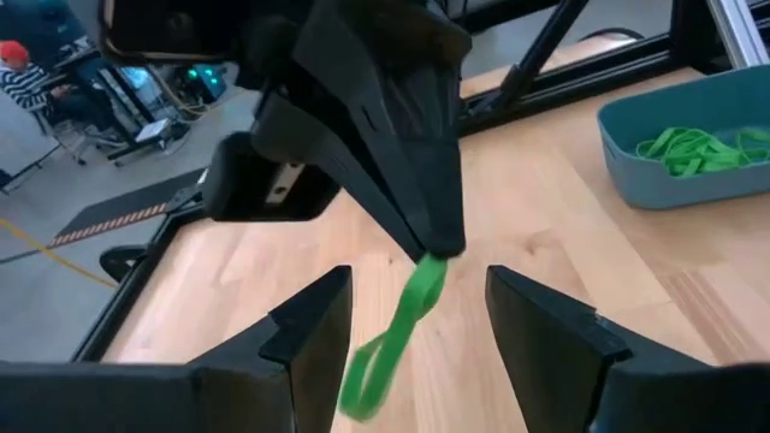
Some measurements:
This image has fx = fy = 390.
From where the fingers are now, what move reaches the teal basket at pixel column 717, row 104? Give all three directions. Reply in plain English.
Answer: Estimate: 28.3cm right, 3.6cm up and 26.3cm forward.
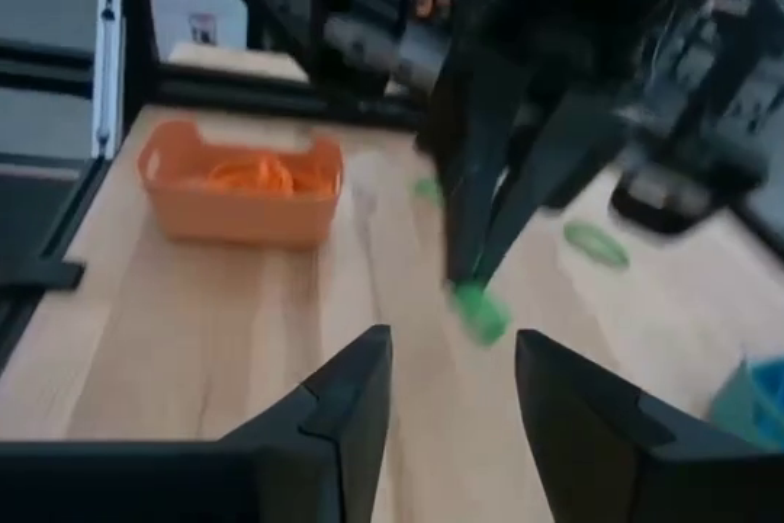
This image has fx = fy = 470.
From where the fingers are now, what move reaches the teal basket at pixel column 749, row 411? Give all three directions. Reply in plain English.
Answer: Estimate: 22.0cm right, 14.9cm down and 16.6cm forward.
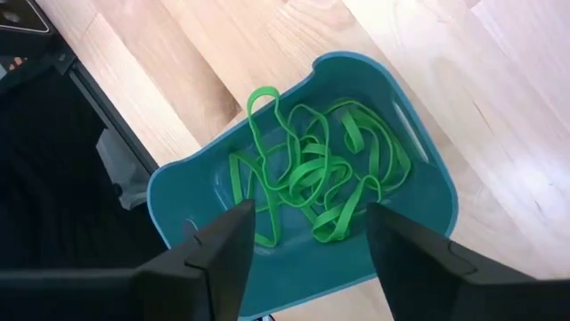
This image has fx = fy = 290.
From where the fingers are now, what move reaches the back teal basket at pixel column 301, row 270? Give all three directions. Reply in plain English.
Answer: Estimate: 0.1cm left, 7.0cm down and 4.8cm forward.
